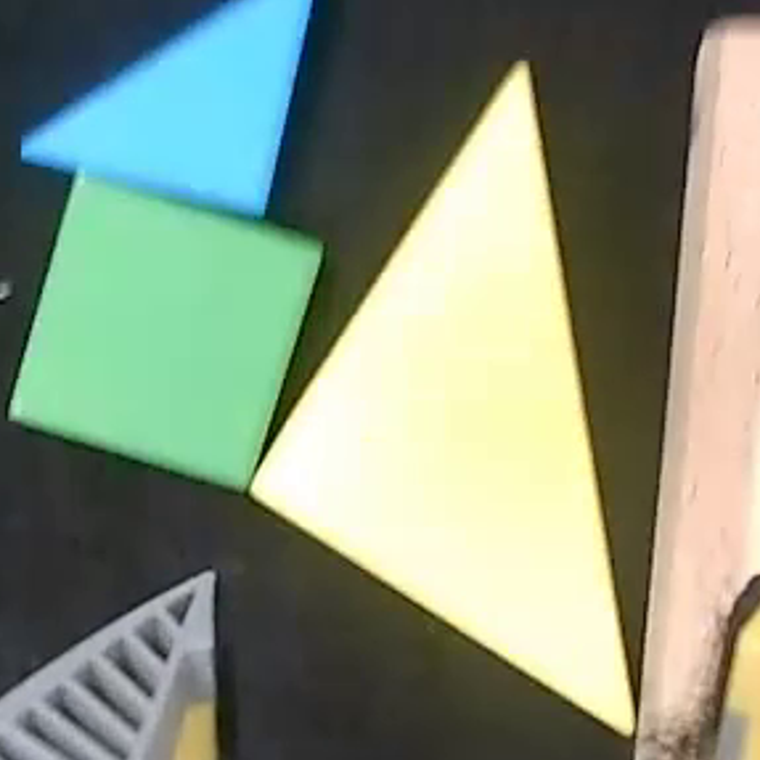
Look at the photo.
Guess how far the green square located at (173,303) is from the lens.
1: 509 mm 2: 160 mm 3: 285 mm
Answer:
2: 160 mm
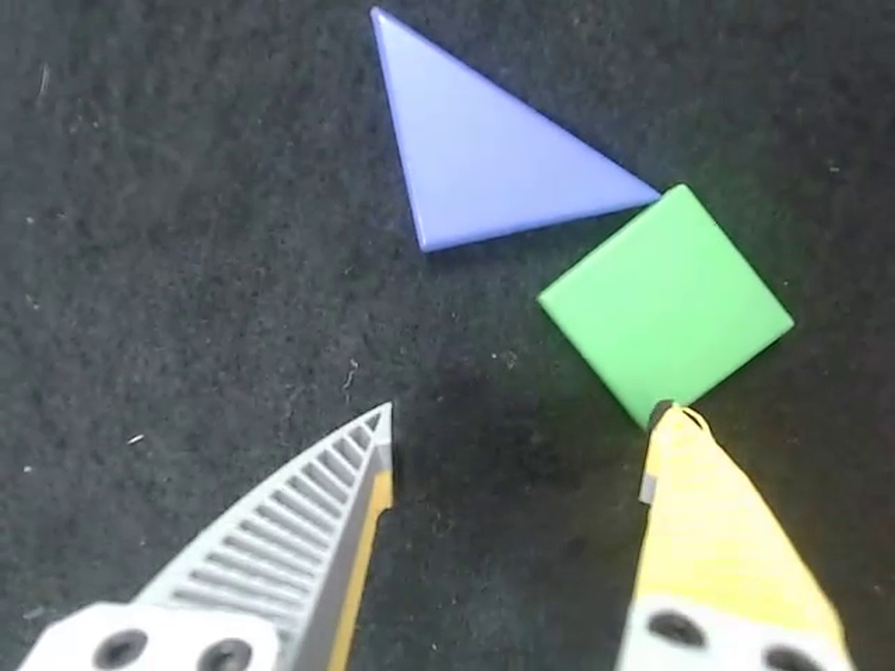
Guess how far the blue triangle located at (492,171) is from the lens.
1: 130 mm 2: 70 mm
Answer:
1: 130 mm
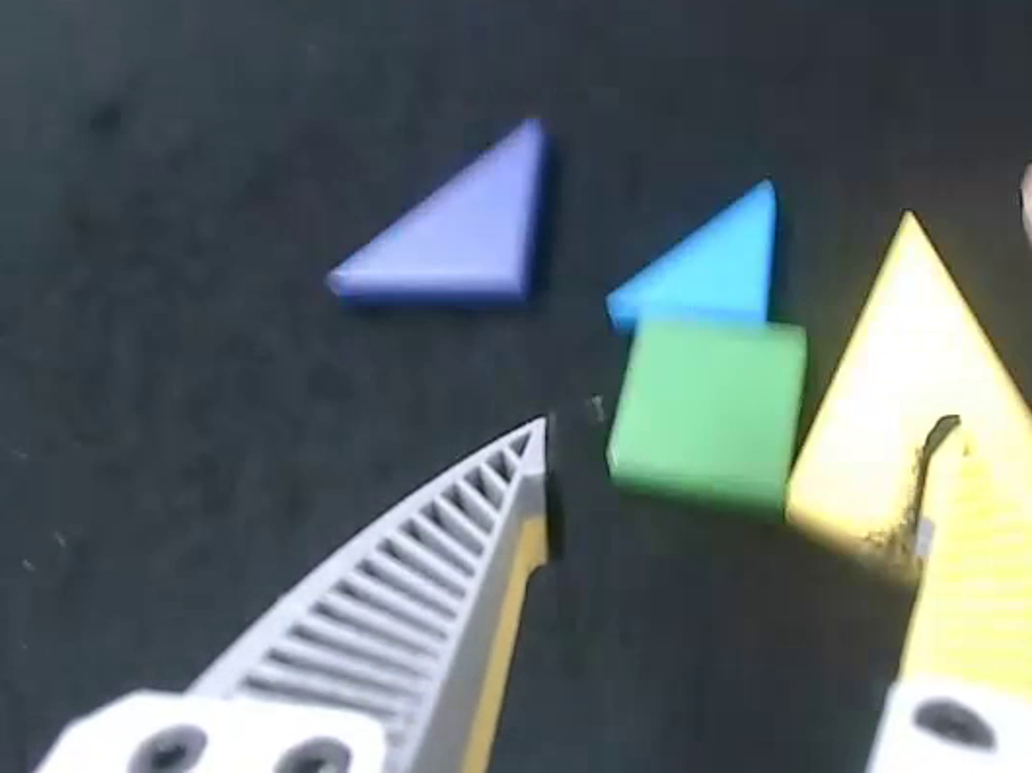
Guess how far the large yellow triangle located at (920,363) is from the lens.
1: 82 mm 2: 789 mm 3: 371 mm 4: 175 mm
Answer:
4: 175 mm
